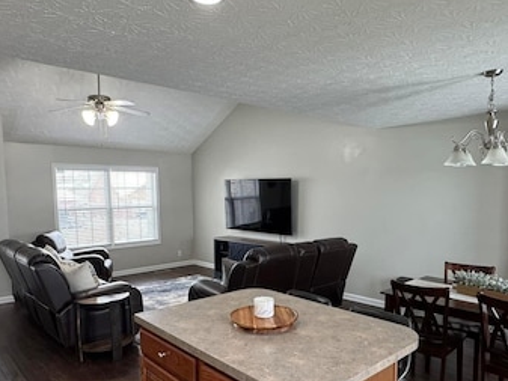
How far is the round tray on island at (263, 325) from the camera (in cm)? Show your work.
Edges: (230, 319), (297, 318)
True span ≈ 32.8 cm
Span in pixels = √((297 - 230)² + (319 - 318)²) = 67 px
Focal length ≈ 400 px
Depth = focal length × true span / span in pixels = 400 × 32.8 / 67 = 195.8 cm
